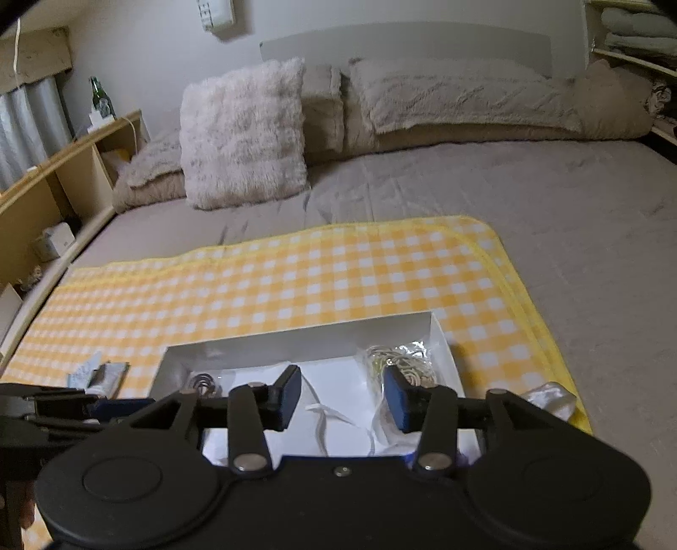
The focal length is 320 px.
(1) Estimate the camera's range to the spot at column 202, row 303. Use mm. Roughly is fine. Tell me briefly.
Solution: Depth: 469 millimetres.
(2) Who's closer to the camera, the spot at column 362, row 438 or the spot at column 305, row 47? Tell me briefly.
Solution: Looks like the spot at column 362, row 438.
(3) What's nearer the camera in this picture, the spot at column 221, row 156 or the spot at column 379, row 68? Answer in a sentence.
Solution: It's the spot at column 221, row 156.
